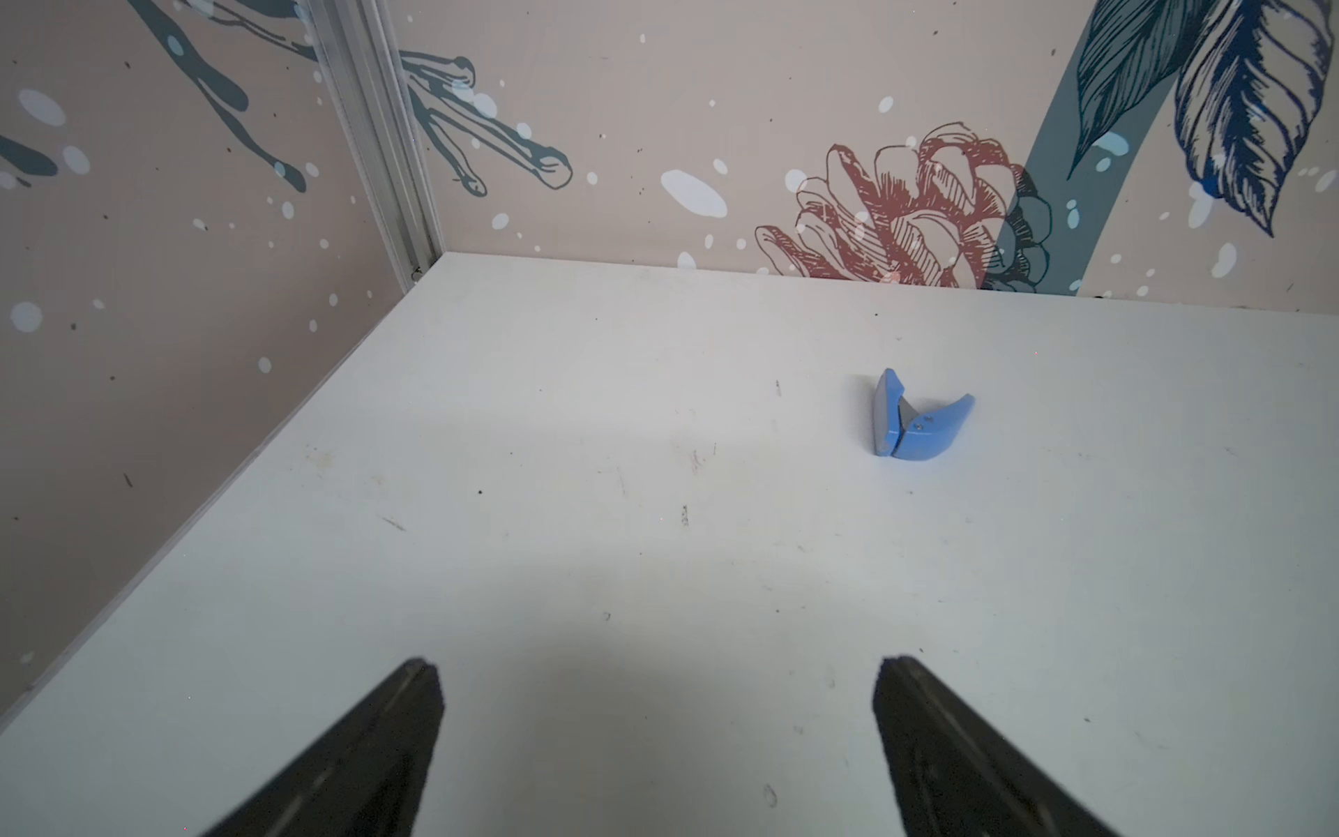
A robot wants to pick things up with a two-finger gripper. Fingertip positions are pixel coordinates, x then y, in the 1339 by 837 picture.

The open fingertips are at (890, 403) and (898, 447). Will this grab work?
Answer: No

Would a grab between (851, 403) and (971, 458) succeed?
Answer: Yes

